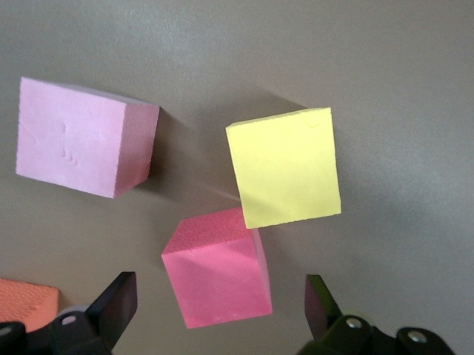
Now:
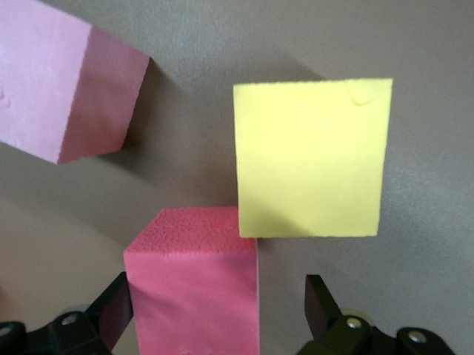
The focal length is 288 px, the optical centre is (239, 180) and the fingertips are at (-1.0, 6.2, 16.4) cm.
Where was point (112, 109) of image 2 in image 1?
[141, 151]
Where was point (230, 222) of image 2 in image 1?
[233, 220]
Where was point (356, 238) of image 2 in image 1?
[329, 217]
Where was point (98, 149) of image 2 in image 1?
[135, 182]
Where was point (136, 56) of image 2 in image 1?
[151, 109]
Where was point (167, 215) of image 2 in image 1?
[186, 224]
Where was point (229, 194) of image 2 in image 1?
[235, 199]
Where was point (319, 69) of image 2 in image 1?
[287, 95]
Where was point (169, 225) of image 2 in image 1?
[189, 230]
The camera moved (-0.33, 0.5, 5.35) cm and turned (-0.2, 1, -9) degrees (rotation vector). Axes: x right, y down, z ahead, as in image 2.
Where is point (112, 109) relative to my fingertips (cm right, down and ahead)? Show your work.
In image 1: (141, 151)
Lens distortion: small
With the camera's turn undone = (141, 151) rotated by (0.2, -1, 9) degrees = (141, 134)
Shift in x = 141 - 112 = 29 px
Pixels from centre = 141 - 239 = -98 px
Depth = (focal length * move right - pixels from centre * move ahead) / shift = (288 * (-0.33) - (-98) * 5.35) / 29 = (-95.04 - (-524.3)) / 29 = 429.26 / 29 = 14.8 cm
Right of the camera = (x - centre x) * depth / focal length = (112 - 239) * 14.8 / 288 = -6.5 cm
Down from the camera = (y - centre y) * depth / focal length = (109 - 180) * 14.8 / 288 = -3.6 cm
From the fingertips = (right, down, depth) - fingertips = (-6.5, -3.6, 14.8) - (-1.0, 6.2, 16.4) = (-5.5, -9.8, -1.6) cm
Is that point where the fingertips would close? no
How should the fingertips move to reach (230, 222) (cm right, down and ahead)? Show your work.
In image 1: (233, 220)
Lens distortion: small
With the camera's turn undone = (233, 220) rotated by (0.2, -1, 9) degrees = (222, 217)
Shift in x = 222 - 230 = -8 px, too small to triangulate
Estimated depth ~ 16.1 cm
Right of the camera = (x - centre x) * depth / focal length = (230 - 239) * 16.1 / 288 = -0.5 cm
Down from the camera = (y - centre y) * depth / focal length = (222 - 180) * 16.1 / 288 = 2.3 cm
From the fingertips = (right, down, depth) - fingertips = (-0.5, 2.3, 16.1) - (-1.0, 6.2, 16.4) = (0.5, -3.9, -0.3) cm
Is that point where the fingertips would close? no
